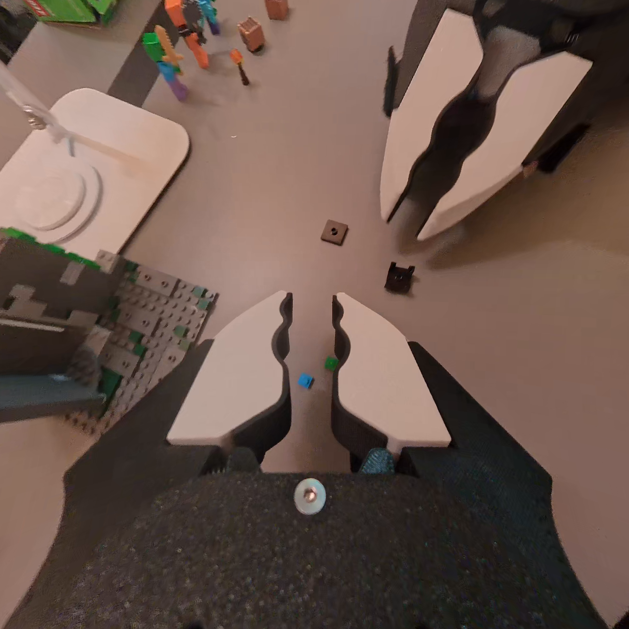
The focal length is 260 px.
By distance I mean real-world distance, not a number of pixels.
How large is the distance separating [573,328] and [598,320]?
0.050ft

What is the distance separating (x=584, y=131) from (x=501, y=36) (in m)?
0.11

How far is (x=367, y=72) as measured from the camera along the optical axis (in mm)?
228

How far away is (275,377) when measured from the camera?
0.08m

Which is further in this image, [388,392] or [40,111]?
[40,111]

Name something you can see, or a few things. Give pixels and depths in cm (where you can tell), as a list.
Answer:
- small green brick [331,363]
- green box [68,10]: 27.8 cm
- white tray [112,142]: 24.3 cm
- small blue brick [305,380]: 17.5 cm

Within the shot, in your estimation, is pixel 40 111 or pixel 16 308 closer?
pixel 16 308

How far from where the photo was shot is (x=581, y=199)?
0.594 ft

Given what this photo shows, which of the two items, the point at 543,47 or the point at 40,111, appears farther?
the point at 40,111

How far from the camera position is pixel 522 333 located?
6.63 inches

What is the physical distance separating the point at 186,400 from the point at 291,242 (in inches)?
6.09

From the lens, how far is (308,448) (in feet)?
0.56

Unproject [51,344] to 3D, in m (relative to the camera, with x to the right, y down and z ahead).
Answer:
(-0.179, 0.021, 0.179)

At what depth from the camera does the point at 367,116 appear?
218mm

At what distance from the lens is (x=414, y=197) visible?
198 mm

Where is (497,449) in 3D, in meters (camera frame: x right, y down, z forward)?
(0.042, 0.032, 0.061)

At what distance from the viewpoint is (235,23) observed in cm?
26.2
